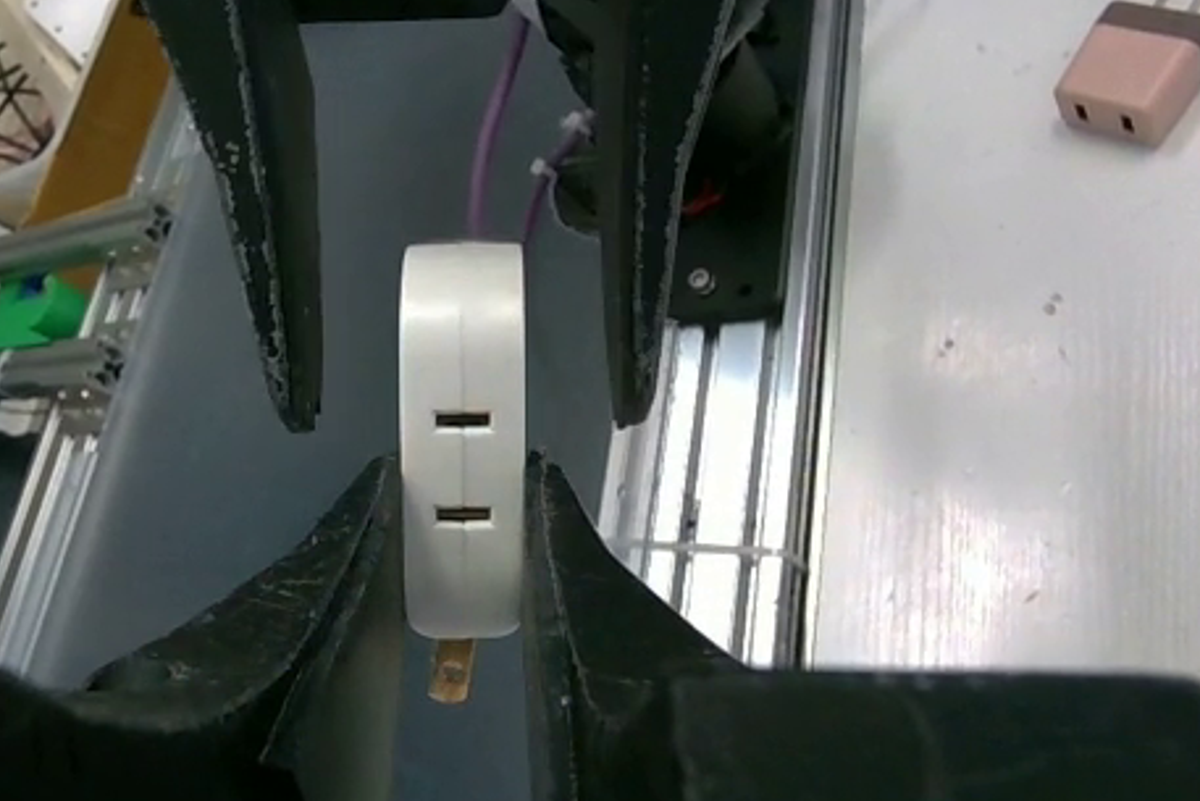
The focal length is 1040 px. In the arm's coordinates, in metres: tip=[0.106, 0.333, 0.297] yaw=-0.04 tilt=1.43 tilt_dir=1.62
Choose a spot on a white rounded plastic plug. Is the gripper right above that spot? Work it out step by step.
White rounded plastic plug: at (463, 432)
Spot straight below the gripper: (466, 479)
Gap right in the picture ≈ 0.008 m
Gap up in the picture ≈ 0.000 m
Picture right, in the arm's axes = (cos(yaw), sin(yaw)) = (cos(-0.04), sin(-0.04)) = (0.999, -0.040)
Picture up, in the arm's axes = (-sin(yaw), cos(yaw)) = (0.040, 0.999)
Move = gap right × picture right + gap up × picture up = 0.008 × (0.999, -0.040) + 0.000 × (0.040, 0.999) = (0.008, 0.000) m
Target = tip + move = (0.106, 0.333) + (0.008, 0.000) = (0.114, 0.333) m
Distance to move = √(0.008² + 0.000²) = 0.008 m
Lined up (within 0.02 m)? 0.008 < 0.02, so yes
